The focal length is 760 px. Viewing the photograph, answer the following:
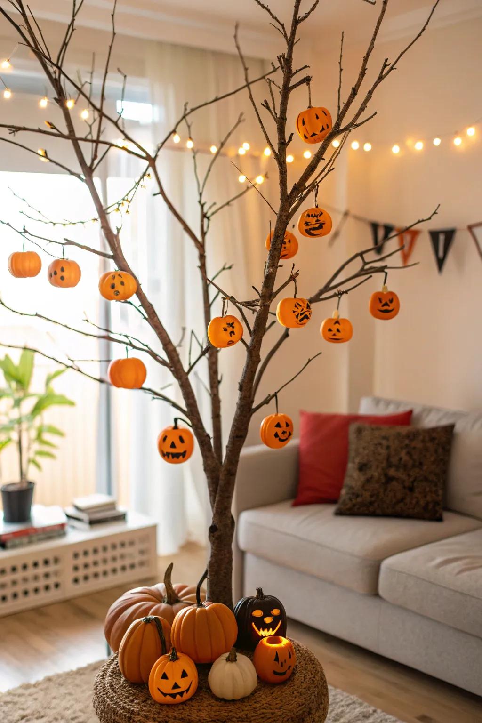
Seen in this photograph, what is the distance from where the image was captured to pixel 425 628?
8.27 feet

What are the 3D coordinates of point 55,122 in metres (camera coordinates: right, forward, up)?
(-0.86, 3.52, 1.11)

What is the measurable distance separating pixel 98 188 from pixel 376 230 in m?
1.46

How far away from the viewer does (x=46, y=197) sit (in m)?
3.58

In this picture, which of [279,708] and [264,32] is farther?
[264,32]

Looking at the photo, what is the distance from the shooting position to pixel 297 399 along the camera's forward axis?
4250 millimetres

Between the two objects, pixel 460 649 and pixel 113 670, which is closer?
pixel 113 670

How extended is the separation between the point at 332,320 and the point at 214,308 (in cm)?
208

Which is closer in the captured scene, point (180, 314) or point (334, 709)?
point (334, 709)

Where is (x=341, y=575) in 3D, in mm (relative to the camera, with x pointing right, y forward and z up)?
(360, 2734, -771)

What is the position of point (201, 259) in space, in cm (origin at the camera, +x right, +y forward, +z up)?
(-10, 193, 26)

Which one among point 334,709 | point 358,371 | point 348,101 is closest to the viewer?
point 348,101

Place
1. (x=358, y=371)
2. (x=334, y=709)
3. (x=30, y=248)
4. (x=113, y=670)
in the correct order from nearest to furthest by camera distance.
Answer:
(x=113, y=670) < (x=334, y=709) < (x=30, y=248) < (x=358, y=371)

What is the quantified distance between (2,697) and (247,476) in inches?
48.5

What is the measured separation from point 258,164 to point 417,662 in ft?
8.42

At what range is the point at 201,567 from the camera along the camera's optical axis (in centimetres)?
374

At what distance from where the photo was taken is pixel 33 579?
3.30 meters

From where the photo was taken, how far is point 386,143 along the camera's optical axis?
12.9ft

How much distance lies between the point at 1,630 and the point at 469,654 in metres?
1.82

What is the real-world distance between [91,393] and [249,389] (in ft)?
9.08

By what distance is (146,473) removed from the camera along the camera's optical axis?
3.93m

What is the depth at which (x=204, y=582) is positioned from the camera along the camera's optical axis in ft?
12.9

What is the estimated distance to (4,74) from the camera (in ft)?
11.2
